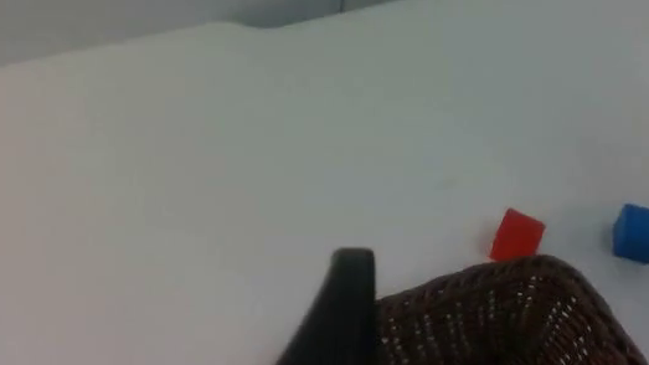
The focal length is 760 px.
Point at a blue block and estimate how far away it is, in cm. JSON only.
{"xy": [639, 225], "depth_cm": 55.5}
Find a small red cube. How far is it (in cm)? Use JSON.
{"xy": [519, 235], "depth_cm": 54.5}
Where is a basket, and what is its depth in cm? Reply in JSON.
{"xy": [521, 315], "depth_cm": 48.9}
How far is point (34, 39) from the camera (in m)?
0.67
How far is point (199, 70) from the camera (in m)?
0.69
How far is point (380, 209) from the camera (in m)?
0.59
